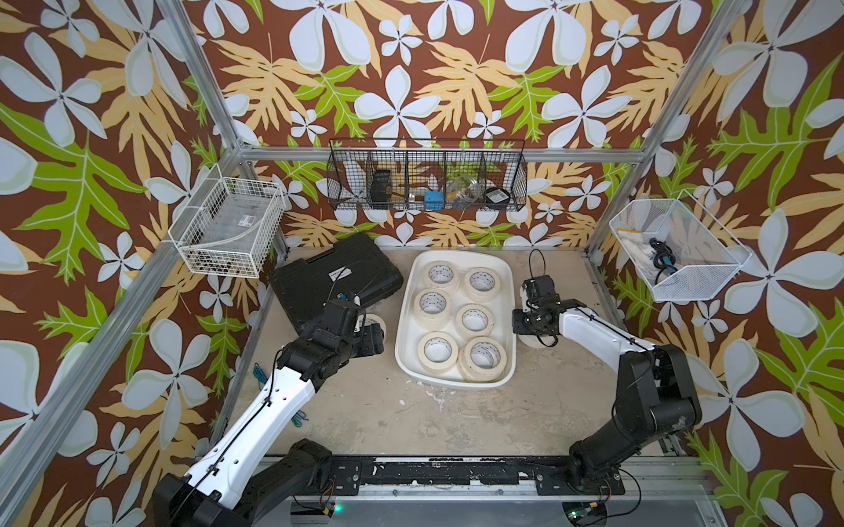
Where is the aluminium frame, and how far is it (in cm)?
(348, 509), 76.6 cm
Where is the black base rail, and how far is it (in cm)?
(516, 476), 75.7 cm
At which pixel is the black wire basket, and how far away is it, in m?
(490, 175), 1.004 m
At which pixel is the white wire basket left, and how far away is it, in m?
(231, 226), 0.802 m
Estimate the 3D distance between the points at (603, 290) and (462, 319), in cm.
57.6
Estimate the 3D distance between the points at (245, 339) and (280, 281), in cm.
21.6
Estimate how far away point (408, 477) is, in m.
0.756
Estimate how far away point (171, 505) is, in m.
0.377
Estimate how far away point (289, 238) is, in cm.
124.3
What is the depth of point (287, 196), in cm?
110.0
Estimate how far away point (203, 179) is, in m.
0.802
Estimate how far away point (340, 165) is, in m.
0.968
